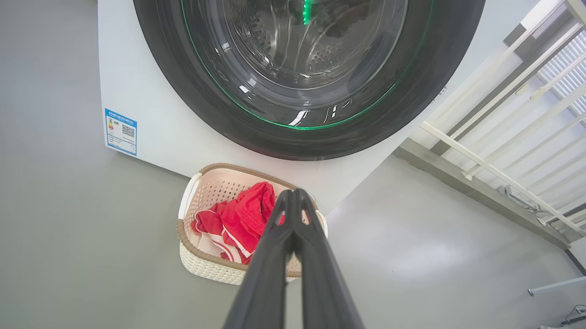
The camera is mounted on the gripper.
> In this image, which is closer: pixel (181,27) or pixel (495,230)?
Pixel (181,27).
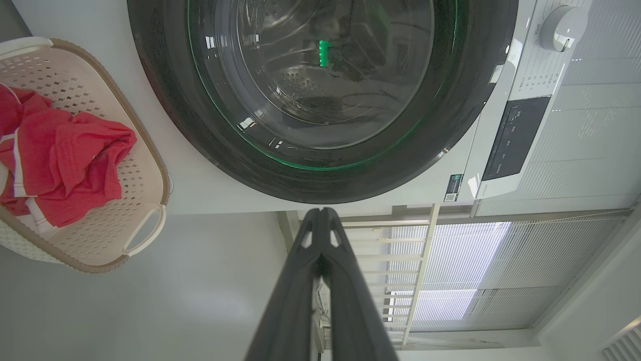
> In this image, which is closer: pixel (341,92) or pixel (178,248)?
Pixel (341,92).
